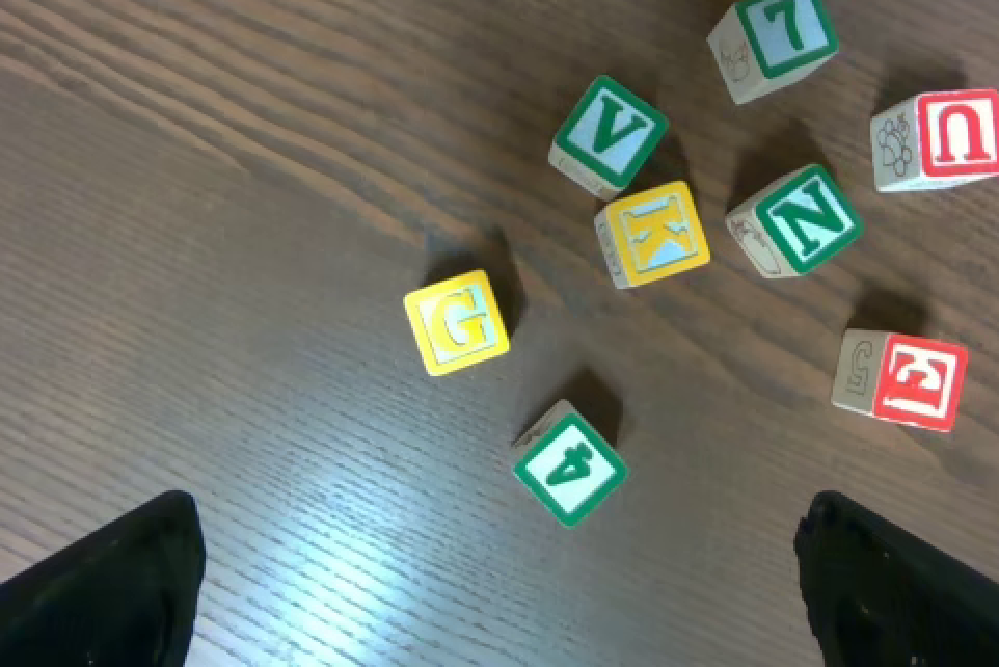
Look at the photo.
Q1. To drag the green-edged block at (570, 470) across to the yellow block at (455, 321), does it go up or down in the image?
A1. up

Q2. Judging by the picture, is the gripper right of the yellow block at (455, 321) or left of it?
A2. right

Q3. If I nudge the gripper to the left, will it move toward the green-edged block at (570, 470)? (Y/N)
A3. N

